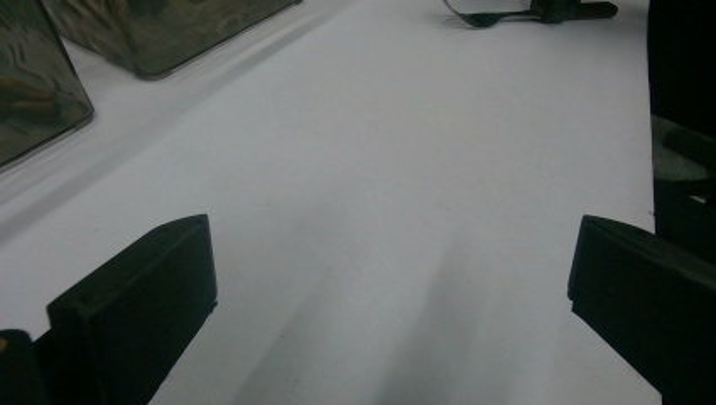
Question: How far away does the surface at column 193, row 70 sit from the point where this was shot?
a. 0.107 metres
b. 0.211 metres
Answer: b

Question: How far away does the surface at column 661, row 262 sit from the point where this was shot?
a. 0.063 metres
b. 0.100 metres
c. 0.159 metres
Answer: a

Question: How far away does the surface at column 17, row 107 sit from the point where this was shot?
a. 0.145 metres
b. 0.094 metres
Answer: a

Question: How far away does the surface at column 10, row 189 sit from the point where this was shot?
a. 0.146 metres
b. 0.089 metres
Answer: a

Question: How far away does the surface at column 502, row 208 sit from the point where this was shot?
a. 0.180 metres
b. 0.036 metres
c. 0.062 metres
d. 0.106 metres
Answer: a

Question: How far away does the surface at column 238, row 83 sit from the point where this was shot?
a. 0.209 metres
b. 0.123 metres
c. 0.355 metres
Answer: a

